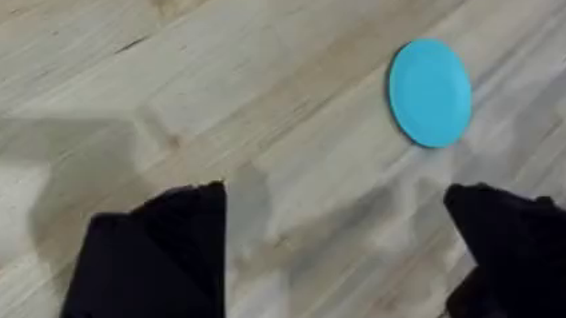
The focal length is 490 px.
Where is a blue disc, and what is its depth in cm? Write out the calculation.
Location: (430, 79)
Edge pixels: (429, 39), (429, 146)
Size in the image = 146 − 39 = 107 px
Real size ≈ 11.3 cm
Depth = focal length × real size ÷ size in the image = 490 × 11.3 ÷ 107 = 51.7 cm
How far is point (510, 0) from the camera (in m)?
0.580
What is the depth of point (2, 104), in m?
0.348
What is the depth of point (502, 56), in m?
0.568
